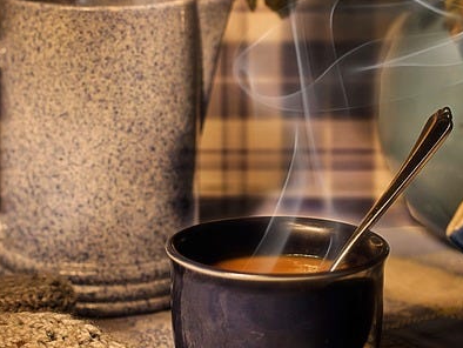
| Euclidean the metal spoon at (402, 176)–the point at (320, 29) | 11 inches |
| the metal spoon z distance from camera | 32 inches |
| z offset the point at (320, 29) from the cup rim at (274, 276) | 13 inches |
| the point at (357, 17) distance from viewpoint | 43 inches |
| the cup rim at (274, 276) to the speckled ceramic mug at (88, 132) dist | 7 inches |
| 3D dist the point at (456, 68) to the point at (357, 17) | 6 inches |
